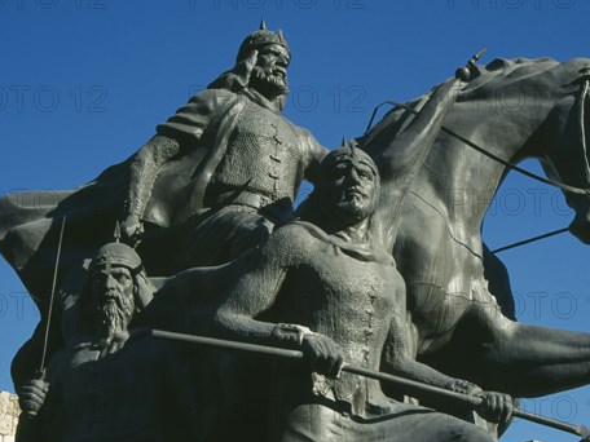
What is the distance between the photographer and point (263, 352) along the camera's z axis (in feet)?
26.7

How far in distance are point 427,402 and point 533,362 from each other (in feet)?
4.05

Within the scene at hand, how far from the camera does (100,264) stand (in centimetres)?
950

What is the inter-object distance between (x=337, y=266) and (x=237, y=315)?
0.56 meters

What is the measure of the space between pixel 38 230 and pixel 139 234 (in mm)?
810

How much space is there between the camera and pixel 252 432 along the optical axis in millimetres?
8705

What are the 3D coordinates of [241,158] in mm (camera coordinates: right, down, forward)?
(-333, -389, 10594)

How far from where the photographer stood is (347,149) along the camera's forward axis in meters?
9.12

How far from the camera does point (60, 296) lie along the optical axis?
32.7 ft

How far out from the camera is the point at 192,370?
29.7 ft

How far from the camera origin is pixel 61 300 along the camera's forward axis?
9.92m

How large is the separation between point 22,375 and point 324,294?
256cm

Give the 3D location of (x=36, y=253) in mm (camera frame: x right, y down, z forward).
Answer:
(-1586, 203, 10511)

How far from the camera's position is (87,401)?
9.00 metres

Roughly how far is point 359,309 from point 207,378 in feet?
3.15

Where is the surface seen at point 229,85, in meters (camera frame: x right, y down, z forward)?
(-0.42, -0.87, 11.03)

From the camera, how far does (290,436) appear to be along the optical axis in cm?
823

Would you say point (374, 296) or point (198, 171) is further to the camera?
point (198, 171)

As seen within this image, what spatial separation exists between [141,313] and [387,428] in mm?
1828

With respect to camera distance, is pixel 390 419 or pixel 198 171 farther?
pixel 198 171

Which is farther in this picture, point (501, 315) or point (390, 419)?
point (501, 315)
